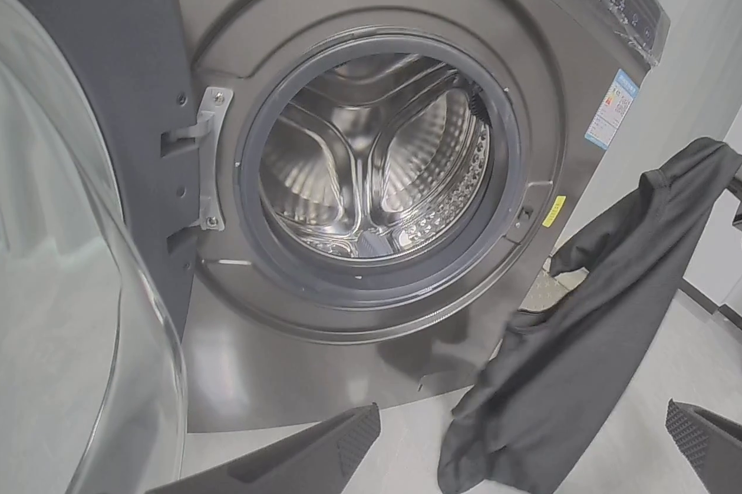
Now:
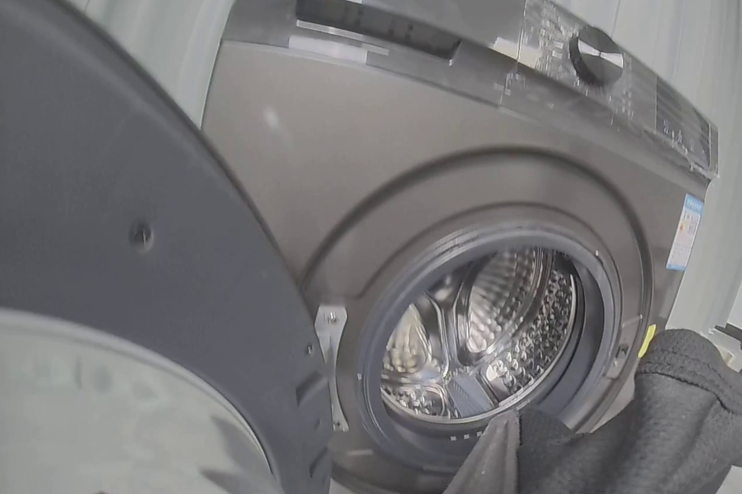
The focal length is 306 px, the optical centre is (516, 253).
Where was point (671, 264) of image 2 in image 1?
[591, 135]
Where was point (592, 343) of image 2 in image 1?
[495, 197]
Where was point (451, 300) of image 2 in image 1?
[367, 150]
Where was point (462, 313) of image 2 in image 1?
[379, 168]
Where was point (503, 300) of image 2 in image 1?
[425, 163]
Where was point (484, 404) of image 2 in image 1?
[384, 254]
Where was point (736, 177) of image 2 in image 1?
[696, 118]
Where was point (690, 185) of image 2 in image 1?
[625, 60]
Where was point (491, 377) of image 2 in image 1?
[403, 242]
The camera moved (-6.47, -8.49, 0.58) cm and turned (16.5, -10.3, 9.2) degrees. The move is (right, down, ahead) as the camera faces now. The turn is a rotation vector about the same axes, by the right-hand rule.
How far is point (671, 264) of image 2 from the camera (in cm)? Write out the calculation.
In image 1: (591, 135)
Lens distortion: too large to triangulate
Depth ≈ 43.0 cm
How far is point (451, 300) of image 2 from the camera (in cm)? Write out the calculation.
In image 1: (367, 150)
Lens distortion: too large to triangulate
Depth ≈ 59.0 cm
